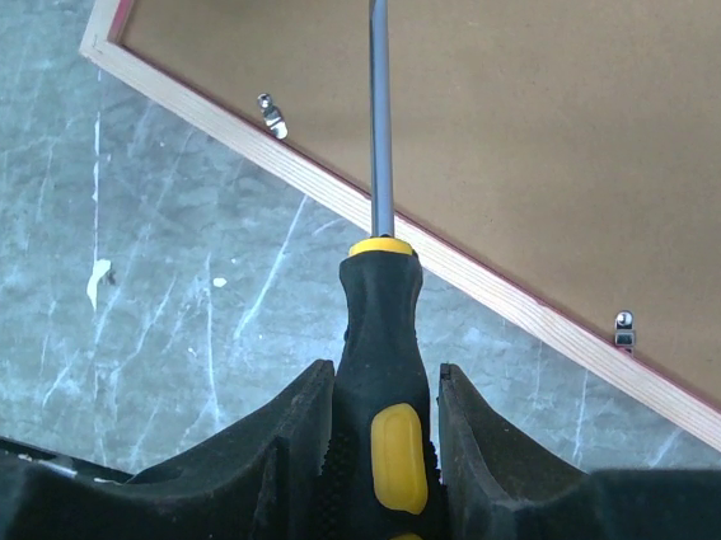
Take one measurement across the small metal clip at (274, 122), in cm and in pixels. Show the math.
Actual size ≈ 2.5 cm
Endpoints: (262, 94), (282, 139)
Apparent size = sqrt((282 - 262)^2 + (139 - 94)^2) = 49 px
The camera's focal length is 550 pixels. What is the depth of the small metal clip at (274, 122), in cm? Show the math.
Distance = focal length * actual size / apparent size = 550 * 2.5 / 49 = 28.1 cm
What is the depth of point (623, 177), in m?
0.24
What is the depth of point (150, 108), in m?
0.30
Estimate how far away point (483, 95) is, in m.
0.25
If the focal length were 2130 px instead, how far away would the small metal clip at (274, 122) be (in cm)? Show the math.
Distance = focal length * actual size / apparent size = 2130 * 2.5 / 49 = 108.7 cm
